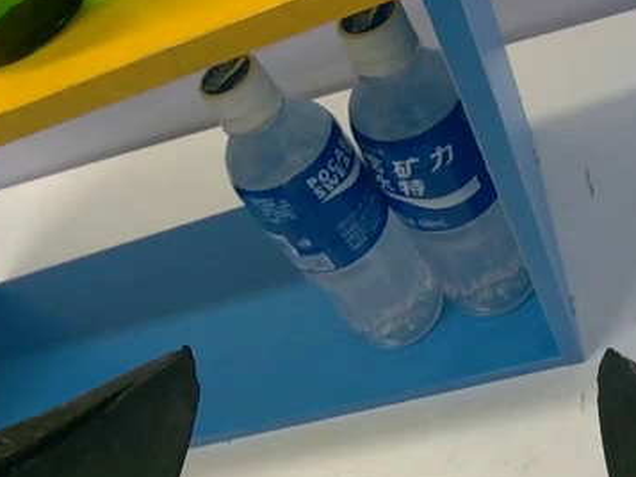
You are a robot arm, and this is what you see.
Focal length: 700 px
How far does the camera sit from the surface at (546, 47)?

about 56.1 cm

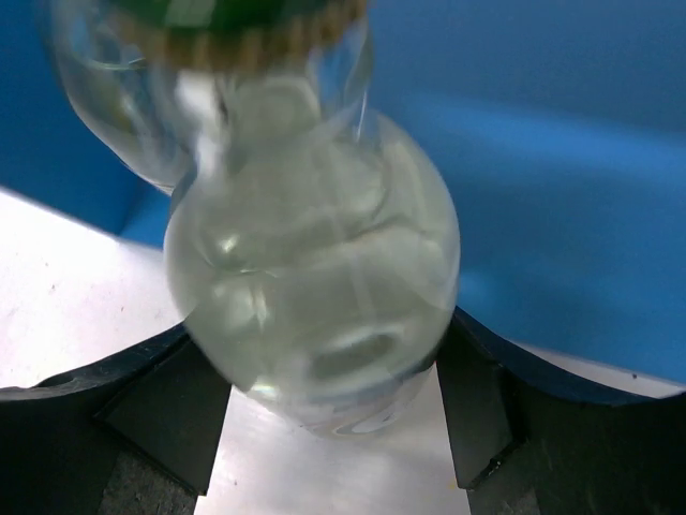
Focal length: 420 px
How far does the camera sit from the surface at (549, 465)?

about 6.1 cm

